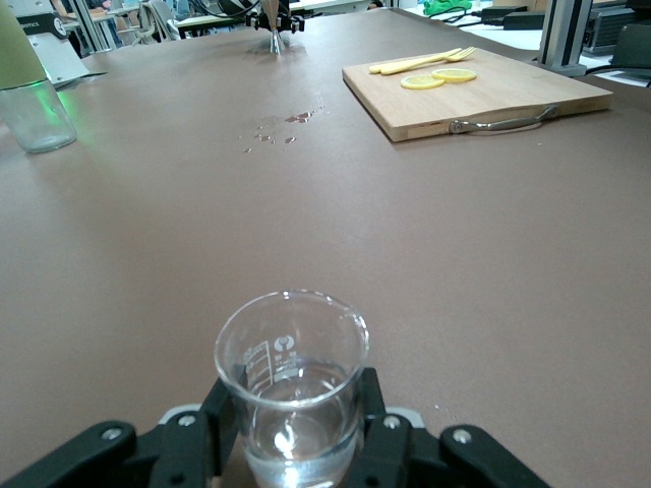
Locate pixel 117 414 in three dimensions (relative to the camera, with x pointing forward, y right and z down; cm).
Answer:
(17.9, -9.6, 7.7)

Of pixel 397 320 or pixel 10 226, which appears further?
pixel 10 226

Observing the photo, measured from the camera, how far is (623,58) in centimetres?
50.8

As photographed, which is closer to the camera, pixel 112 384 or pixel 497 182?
pixel 112 384

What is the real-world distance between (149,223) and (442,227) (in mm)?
236

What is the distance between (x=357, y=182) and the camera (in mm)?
342

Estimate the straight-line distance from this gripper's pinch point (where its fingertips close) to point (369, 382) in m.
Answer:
0.035

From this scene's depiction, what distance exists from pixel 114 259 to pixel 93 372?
0.109 meters

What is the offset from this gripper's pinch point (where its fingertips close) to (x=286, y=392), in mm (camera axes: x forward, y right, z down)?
(3, -7, 3)

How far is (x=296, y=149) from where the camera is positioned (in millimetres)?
424

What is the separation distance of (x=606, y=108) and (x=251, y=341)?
0.456 meters

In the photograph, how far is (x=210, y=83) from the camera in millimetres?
767

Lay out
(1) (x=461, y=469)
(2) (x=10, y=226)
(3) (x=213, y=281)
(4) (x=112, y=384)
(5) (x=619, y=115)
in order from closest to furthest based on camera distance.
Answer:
(1) (x=461, y=469) < (4) (x=112, y=384) < (3) (x=213, y=281) < (2) (x=10, y=226) < (5) (x=619, y=115)

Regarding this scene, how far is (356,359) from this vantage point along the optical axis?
5.98 inches

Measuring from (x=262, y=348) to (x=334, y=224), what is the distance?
14.6 centimetres

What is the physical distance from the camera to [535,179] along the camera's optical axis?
0.310m

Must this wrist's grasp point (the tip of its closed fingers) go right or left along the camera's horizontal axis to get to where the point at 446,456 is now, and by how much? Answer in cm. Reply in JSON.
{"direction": "right", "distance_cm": 4.2}

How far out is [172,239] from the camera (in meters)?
0.302

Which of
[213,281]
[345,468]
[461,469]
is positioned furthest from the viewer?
[213,281]

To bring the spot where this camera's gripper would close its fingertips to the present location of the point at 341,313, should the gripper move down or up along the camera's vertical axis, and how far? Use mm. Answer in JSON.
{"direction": "up", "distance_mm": 32}

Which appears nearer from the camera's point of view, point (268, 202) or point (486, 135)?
point (268, 202)

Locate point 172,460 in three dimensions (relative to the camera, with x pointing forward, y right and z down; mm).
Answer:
(94, -37, 52)

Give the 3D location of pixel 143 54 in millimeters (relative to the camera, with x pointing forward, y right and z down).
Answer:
(1312, -619, -644)

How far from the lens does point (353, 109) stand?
20.36 inches

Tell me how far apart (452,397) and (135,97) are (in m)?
0.805

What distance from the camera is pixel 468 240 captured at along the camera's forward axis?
0.837ft
